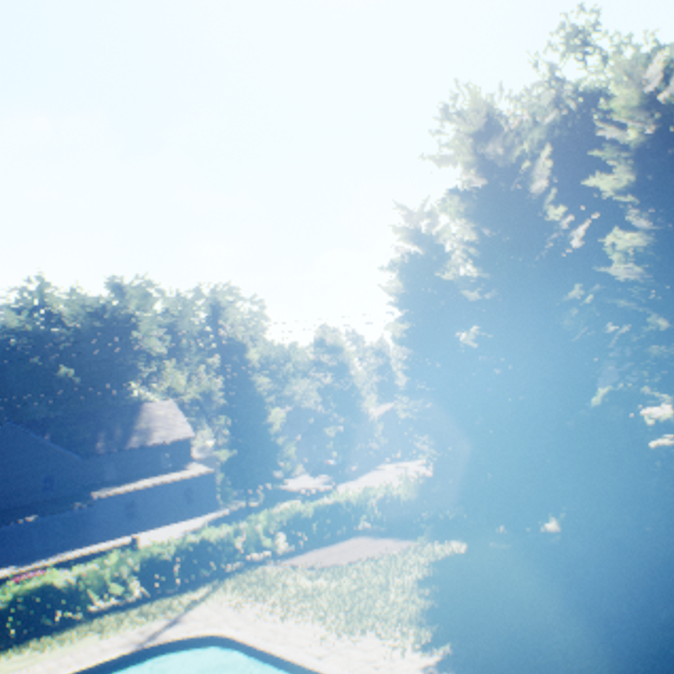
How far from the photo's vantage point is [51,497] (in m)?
60.6

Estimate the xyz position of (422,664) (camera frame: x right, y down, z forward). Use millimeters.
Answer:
(1818, 6677, 13967)

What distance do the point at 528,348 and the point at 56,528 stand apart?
53.0 metres

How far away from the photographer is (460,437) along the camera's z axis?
22.3 meters

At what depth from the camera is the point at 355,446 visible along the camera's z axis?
76.0m

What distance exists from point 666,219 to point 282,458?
50.1 meters

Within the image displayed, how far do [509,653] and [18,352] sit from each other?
72.8 metres

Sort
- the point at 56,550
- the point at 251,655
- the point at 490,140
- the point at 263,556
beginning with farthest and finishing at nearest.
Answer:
the point at 56,550 → the point at 263,556 → the point at 490,140 → the point at 251,655

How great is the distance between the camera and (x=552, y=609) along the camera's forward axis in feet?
50.1

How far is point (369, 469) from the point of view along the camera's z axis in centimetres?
6942

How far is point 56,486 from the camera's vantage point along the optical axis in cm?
6097

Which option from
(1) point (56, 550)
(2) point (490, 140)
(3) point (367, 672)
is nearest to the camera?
(3) point (367, 672)

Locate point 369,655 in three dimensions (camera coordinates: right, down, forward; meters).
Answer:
(0.80, 7.04, 15.21)

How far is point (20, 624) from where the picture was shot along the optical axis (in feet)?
85.0

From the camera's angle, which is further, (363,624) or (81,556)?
(81,556)

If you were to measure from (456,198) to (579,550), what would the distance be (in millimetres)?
10951

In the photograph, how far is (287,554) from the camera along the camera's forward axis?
30.8 meters

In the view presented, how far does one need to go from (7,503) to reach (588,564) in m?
53.6

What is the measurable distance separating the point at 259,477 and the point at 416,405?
39.1 meters

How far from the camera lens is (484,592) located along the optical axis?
17830 mm

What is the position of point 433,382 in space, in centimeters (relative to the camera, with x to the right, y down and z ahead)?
(335, 151, 2276)

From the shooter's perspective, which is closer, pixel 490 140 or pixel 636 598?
pixel 636 598

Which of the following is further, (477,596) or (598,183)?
(477,596)
